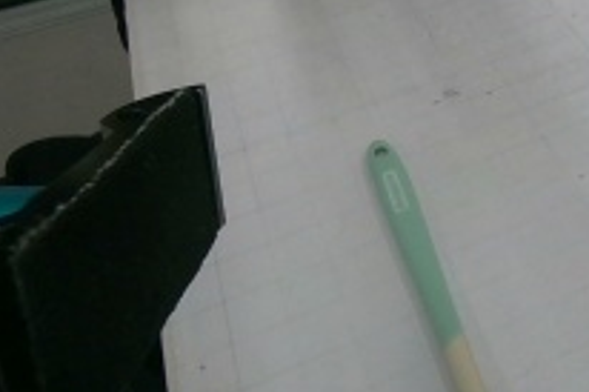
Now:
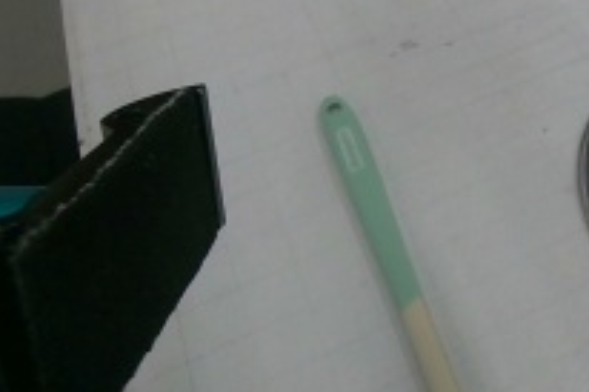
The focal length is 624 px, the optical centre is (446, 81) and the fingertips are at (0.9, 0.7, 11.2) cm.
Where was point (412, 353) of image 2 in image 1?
[454, 389]
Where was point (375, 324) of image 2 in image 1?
[418, 359]
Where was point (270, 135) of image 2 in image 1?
[320, 176]
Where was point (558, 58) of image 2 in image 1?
out of view
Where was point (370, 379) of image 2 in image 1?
out of view
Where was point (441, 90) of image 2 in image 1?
[482, 136]
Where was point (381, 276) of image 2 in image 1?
[424, 312]
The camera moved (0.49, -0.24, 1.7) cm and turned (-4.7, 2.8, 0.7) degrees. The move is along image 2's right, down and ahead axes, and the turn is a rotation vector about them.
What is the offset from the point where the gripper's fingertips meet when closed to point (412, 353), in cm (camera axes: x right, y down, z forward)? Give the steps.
In image 1: (454, 389)
Lens distortion: small
With the camera's turn undone = (454, 389) rotated by (4.7, -2.8, -0.7) degrees = (427, 328)
Shift in y = 328 - 353 = -25 px
Pixels from centre = 328 - 81 = 247 px
Depth = (focal length · move down - pixels from centre · move ahead) / shift = (624 · (-0.24) - 247 · 1.7) / (-25) = (-149.76 - 419.9) / (-25) = -569.66 / (-25) = 22.8 cm
Right of the camera = (x - centre x) · depth / focal length = (412 - 446) · 22.8 / 624 = -1.2 cm
Down from the camera = (y - centre y) · depth / focal length = (353 - 81) · 22.8 / 624 = 9.9 cm
Offset = (right, down, depth) - fingertips = (-1.2, 9.9, 22.8) - (0.9, 0.7, 11.2) = (-2.1, 9.2, 11.6) cm
Would the fingertips close on that exact spot? no
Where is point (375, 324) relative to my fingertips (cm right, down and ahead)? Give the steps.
In image 1: (418, 359)
Lens distortion: small
With the camera's turn undone = (418, 359) rotated by (4.7, -2.8, -0.7) degrees = (392, 301)
Shift in y = 301 - 324 = -23 px
Pixels from centre = 301 - 81 = 220 px
Depth = (focal length · move down - pixels from centre · move ahead) / shift = (624 · (-0.24) - 220 · 1.7) / (-23) = (-149.76 - 374) / (-23) = -523.76 / (-23) = 22.8 cm
Right of the camera = (x - centre x) · depth / focal length = (375 - 446) · 22.8 / 624 = -2.6 cm
Down from the camera = (y - centre y) · depth / focal length = (324 - 81) · 22.8 / 624 = 8.9 cm
Offset = (right, down, depth) - fingertips = (-2.6, 8.9, 22.8) - (0.9, 0.7, 11.2) = (-3.5, 8.2, 11.6) cm
Would the fingertips close on that exact spot? no
